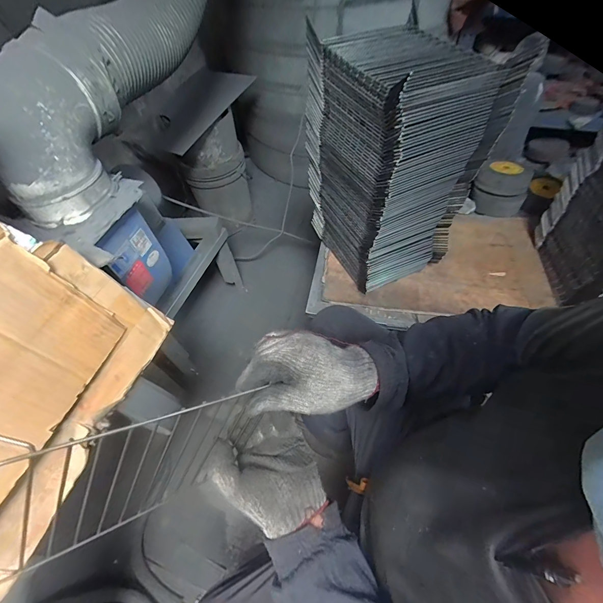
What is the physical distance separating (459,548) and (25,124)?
0.776m

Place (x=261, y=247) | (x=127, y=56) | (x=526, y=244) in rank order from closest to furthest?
(x=127, y=56) → (x=526, y=244) → (x=261, y=247)

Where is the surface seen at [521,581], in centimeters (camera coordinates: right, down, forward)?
(14.7, 18.7, 20.8)

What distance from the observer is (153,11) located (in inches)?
26.07

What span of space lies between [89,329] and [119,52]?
1.814 feet

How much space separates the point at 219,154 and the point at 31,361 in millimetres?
1184

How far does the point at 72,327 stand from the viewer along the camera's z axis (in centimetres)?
39.1

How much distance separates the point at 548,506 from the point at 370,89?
51.0cm

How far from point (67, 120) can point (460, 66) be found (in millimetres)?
620

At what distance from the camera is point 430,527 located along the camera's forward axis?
1.034 feet

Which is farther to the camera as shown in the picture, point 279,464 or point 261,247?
point 261,247

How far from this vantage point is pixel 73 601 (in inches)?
26.67

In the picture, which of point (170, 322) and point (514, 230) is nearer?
point (170, 322)

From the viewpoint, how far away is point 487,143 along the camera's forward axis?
549 mm

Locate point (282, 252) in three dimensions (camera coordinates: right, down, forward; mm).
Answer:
(-84, -215, 1375)

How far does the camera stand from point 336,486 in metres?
0.991

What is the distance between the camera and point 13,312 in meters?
0.348

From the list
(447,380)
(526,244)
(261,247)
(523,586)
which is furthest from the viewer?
(261,247)

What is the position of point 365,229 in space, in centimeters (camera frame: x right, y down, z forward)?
(13.2, -14.8, 64.0)

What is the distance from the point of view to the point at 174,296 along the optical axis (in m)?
1.011

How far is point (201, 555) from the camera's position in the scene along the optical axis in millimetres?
865

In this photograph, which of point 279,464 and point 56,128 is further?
point 56,128

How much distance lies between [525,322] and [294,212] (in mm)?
1022
